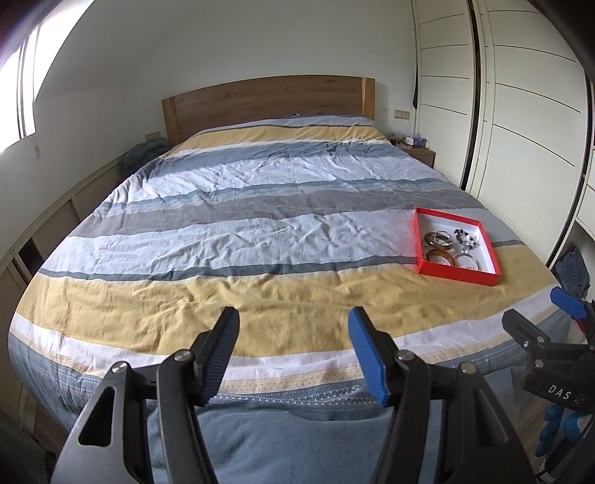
Measure the striped duvet @ (231, 238) to the surface at (356, 403), straight line. -> About 434 millimetres.
Measure the surface at (293, 191) to the surface at (108, 190), straight line. -> About 1673 millimetres.
Measure the surface at (432, 104) to the surface at (482, 289), straight line. -> About 1954 millimetres.
Measure the surface at (306, 181) to the surface at (266, 248), straight line. -> About 407 millimetres.
distance camera the striped duvet @ (231, 238) -> About 528 millimetres.
I want to know how far the surface at (482, 289) is from the camera. -> About 354 millimetres.
the surface at (293, 191) further than 970 millimetres from cam -> Nope.
